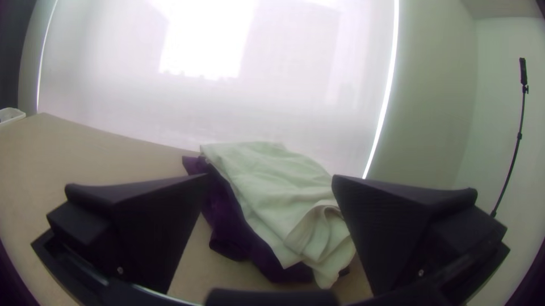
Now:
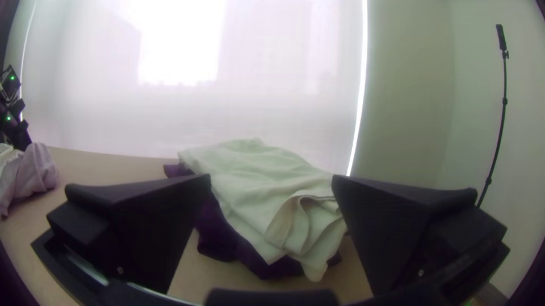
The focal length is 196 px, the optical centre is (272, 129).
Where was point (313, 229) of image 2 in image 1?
[332, 239]
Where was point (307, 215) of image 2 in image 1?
[329, 225]
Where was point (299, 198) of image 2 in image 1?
[323, 208]
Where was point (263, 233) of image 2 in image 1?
[283, 238]
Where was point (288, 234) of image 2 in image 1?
[307, 242]
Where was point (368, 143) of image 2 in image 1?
[384, 159]
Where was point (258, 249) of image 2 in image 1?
[276, 253]
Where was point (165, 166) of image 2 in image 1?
[184, 158]
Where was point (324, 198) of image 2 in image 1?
hidden
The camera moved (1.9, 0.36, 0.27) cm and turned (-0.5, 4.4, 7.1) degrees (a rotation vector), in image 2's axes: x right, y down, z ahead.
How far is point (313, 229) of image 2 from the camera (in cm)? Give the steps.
Match in image 1: (332, 239)
Lens distortion: too large to triangulate
Depth by eye ≈ 15.9 cm
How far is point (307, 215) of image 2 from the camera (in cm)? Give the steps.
Match in image 1: (329, 225)
Lens distortion: too large to triangulate
Depth by eye ≈ 16.9 cm
